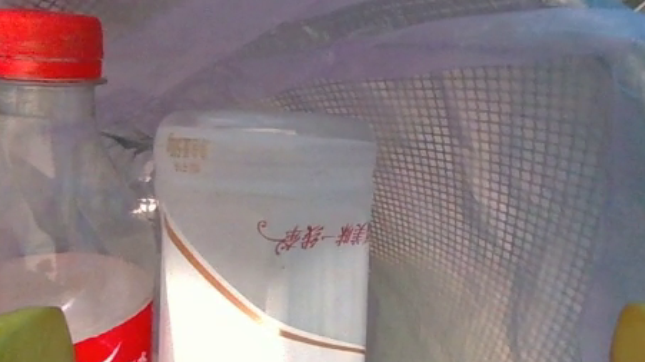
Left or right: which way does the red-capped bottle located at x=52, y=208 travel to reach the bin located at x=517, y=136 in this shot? right
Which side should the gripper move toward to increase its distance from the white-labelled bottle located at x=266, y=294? right
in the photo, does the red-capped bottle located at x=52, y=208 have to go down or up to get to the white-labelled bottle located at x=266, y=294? down
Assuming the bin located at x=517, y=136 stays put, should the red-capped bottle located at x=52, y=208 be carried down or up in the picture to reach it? up
